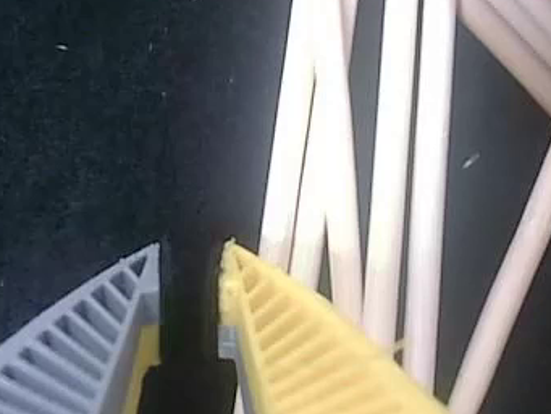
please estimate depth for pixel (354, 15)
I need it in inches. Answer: Estimated at 5.2 inches.
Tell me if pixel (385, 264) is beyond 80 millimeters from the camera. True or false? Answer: True
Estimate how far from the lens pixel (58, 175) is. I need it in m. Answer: Looks like 0.130 meters.
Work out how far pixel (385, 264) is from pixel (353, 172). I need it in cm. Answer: Around 1.7 centimeters, point to point.
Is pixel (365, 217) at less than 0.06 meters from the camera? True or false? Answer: False
